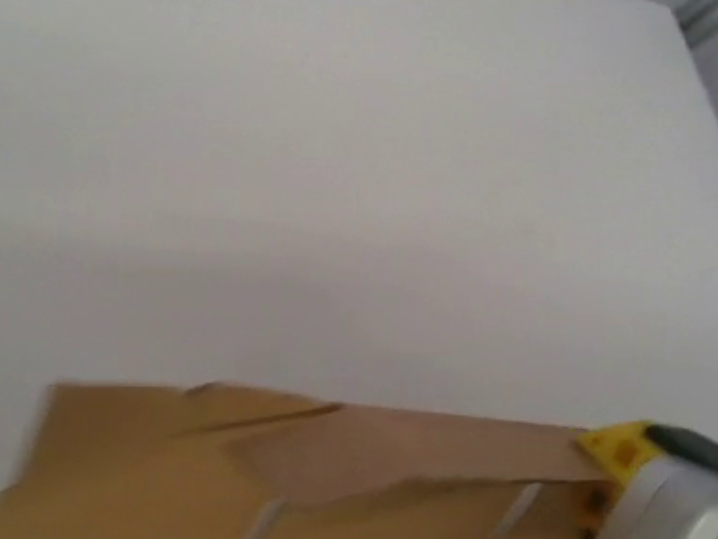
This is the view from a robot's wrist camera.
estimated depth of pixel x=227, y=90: 39.7 centimeters
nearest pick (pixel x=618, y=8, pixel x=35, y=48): pixel x=35, y=48
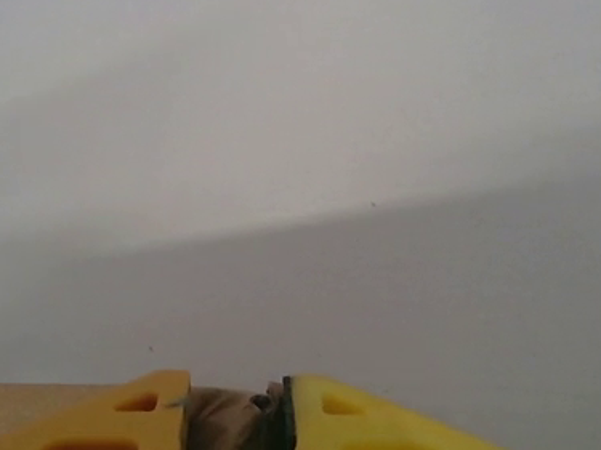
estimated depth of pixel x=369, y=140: 21.0 centimeters
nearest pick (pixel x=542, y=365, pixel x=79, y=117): pixel x=542, y=365
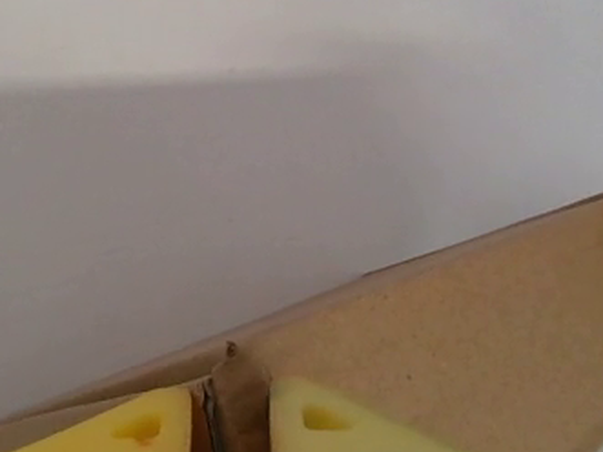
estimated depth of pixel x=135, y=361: 18.5 centimeters
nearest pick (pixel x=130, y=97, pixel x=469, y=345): pixel x=469, y=345
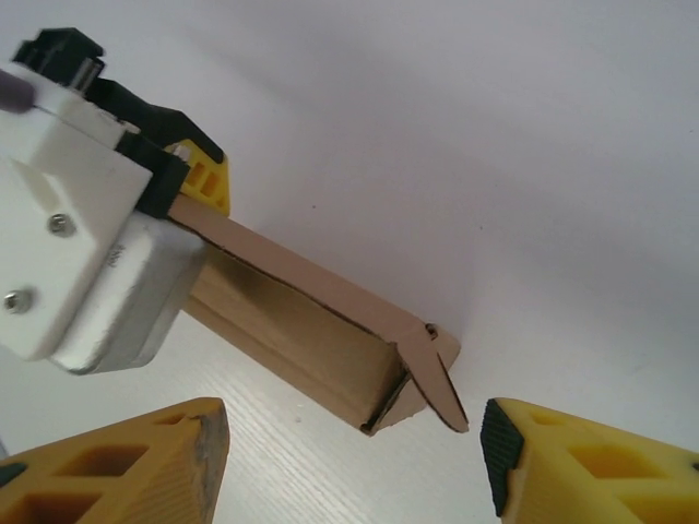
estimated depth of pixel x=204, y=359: 28.1 centimeters
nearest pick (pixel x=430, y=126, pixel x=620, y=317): pixel x=620, y=317
